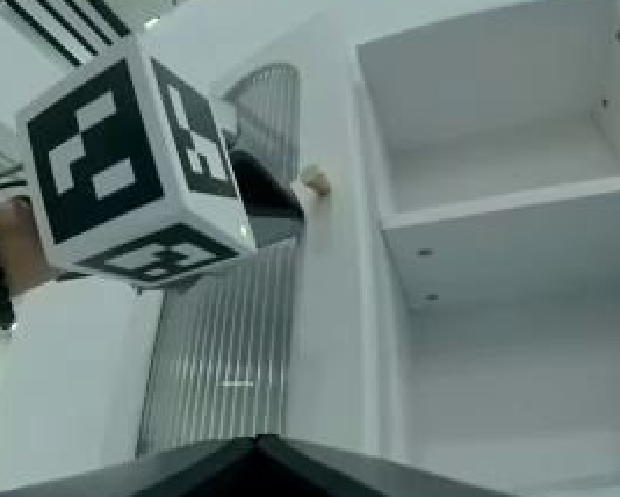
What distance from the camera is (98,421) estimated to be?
65.3cm

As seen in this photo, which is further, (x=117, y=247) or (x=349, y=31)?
(x=349, y=31)

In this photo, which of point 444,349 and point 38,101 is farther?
point 444,349

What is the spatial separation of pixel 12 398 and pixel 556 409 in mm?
1364

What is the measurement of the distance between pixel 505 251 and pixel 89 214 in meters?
0.38

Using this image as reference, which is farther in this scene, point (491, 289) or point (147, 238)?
point (491, 289)

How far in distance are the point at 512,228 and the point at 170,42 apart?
192.3 centimetres

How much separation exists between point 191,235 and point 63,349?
3.282 feet

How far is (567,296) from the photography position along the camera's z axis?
1.461 feet

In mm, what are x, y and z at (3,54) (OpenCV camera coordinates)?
(-1287, -870, 1064)

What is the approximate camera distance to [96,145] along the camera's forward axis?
3.93 inches

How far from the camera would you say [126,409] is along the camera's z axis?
0.32m

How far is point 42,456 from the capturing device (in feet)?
2.18

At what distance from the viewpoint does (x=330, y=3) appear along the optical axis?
110.4 cm

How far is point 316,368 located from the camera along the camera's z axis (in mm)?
260

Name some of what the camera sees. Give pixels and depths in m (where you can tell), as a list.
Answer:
- cabinet (602, 231)
- louvred panel (221, 314): 0.331 m

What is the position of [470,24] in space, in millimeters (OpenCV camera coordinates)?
(236, -317, 445)

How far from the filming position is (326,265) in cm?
29.9
